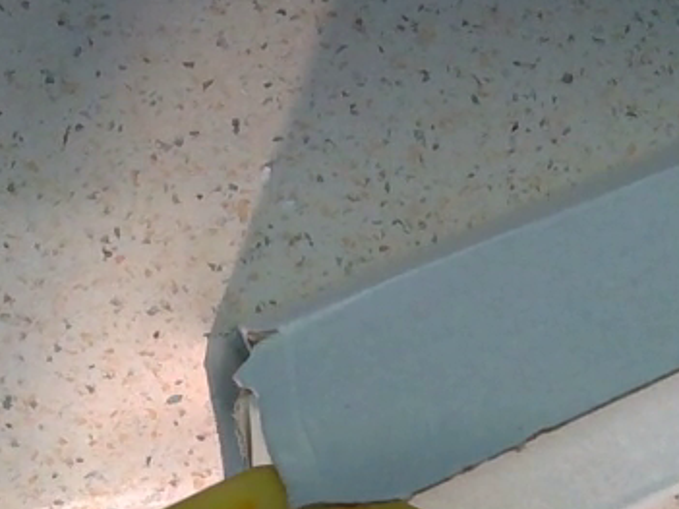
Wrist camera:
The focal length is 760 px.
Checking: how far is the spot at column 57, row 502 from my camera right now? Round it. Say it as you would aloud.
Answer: Twenty-two centimetres.
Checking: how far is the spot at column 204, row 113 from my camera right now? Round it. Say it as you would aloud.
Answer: Twenty-two centimetres.
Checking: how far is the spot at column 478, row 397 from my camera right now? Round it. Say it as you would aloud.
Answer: Nine centimetres.
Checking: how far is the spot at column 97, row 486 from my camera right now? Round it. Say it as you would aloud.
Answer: Twenty-two centimetres.
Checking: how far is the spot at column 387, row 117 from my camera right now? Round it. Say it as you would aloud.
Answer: Twenty-three centimetres.
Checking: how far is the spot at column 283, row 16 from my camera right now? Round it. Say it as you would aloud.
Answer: Twenty-two centimetres.
